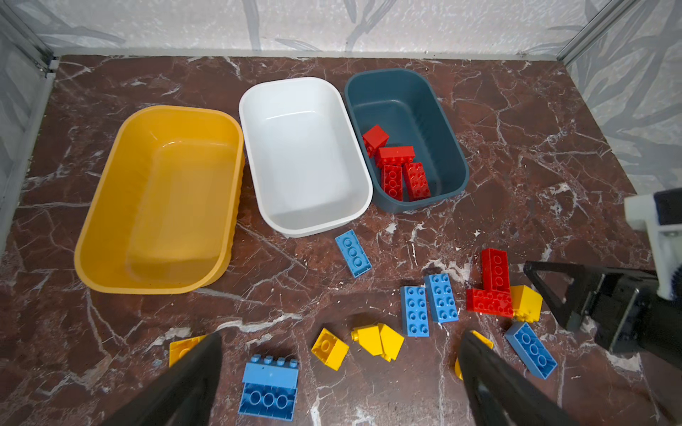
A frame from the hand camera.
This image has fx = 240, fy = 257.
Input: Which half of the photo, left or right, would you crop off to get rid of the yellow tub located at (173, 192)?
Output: left
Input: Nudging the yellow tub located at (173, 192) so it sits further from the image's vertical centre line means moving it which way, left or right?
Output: left
